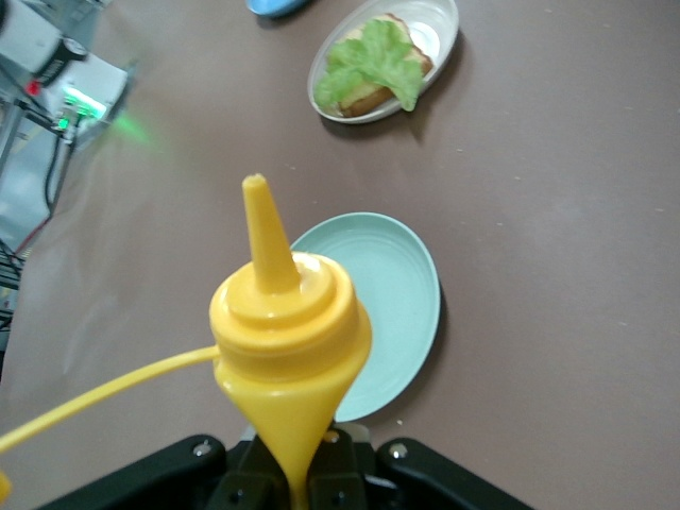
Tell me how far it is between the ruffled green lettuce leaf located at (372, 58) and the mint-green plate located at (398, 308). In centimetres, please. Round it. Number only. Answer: 29
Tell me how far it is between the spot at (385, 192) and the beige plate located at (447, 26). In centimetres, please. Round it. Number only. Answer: 21
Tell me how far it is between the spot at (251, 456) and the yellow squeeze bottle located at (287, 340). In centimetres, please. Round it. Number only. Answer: 4
